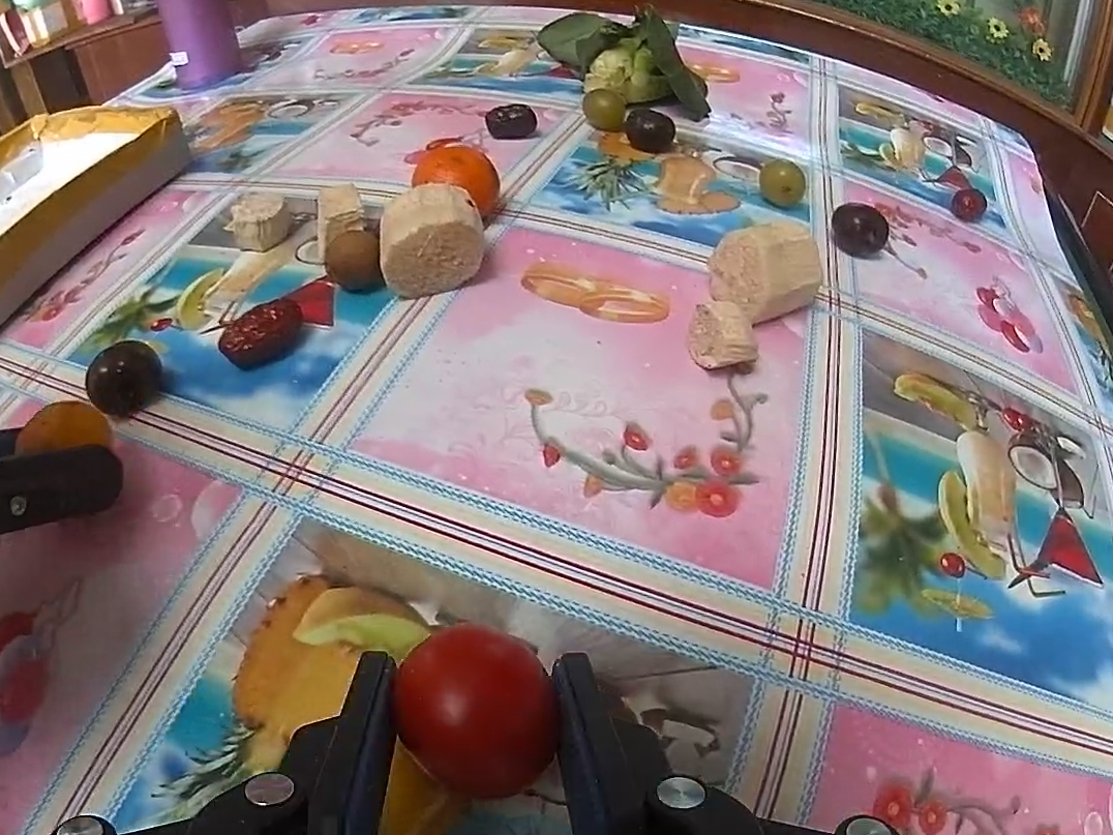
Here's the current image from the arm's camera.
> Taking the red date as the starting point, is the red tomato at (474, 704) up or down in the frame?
down
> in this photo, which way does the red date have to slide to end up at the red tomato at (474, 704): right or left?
right
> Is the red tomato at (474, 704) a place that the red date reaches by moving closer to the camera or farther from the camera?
closer
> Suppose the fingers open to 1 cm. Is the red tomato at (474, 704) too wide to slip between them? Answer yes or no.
yes
